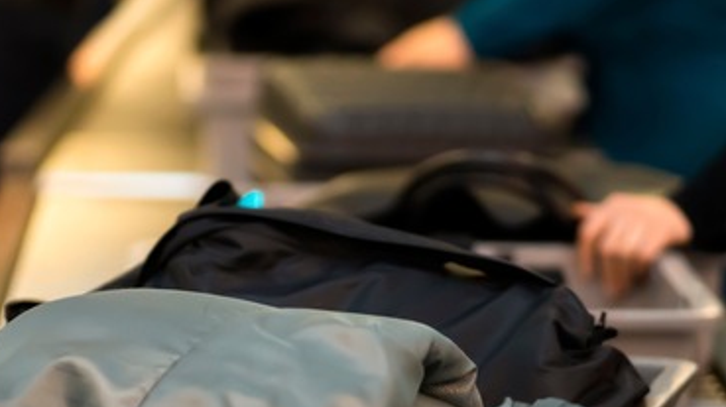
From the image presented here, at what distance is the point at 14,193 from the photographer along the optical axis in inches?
128

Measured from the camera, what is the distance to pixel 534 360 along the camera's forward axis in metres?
1.60

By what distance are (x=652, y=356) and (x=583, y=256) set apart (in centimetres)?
29

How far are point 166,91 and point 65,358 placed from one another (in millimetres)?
3231

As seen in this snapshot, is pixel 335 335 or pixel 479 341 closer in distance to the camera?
pixel 335 335

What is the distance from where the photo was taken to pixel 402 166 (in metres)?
3.12

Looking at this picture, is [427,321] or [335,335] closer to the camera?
[335,335]

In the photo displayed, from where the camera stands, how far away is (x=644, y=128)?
11.6 ft

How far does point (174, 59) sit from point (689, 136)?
1829 mm

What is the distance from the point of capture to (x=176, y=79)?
4679 mm

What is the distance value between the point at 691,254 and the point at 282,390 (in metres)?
1.15

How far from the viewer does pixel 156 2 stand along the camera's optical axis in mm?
5921

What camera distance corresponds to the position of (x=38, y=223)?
301cm

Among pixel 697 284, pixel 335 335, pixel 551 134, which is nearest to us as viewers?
pixel 335 335

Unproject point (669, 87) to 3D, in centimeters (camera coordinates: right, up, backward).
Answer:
(49, 19, -348)

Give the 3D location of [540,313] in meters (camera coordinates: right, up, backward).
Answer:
(0.13, -0.08, -1.64)

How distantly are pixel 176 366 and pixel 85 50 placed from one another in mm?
3731

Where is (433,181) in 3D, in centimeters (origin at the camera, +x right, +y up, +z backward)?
(8, 2, -232)

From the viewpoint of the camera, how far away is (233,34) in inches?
166

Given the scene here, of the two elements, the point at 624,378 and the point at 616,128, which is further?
the point at 616,128

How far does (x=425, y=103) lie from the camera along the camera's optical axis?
10.4ft

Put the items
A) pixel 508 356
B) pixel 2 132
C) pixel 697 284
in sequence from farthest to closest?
pixel 2 132
pixel 697 284
pixel 508 356

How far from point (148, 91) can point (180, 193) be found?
1.19 m
